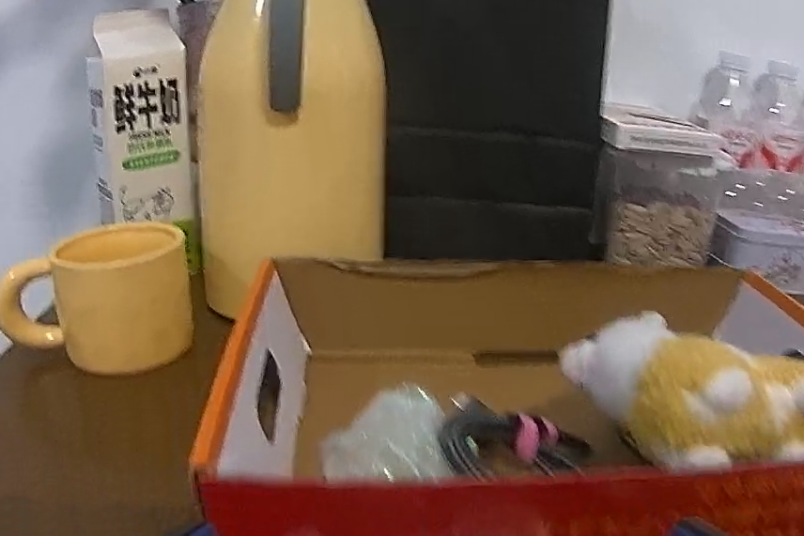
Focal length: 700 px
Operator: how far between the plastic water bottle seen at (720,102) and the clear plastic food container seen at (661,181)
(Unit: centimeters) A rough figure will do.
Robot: 16cm.
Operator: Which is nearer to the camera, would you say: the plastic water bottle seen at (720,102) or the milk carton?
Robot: The milk carton.
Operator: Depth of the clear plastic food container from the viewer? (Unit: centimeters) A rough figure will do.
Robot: 59cm.
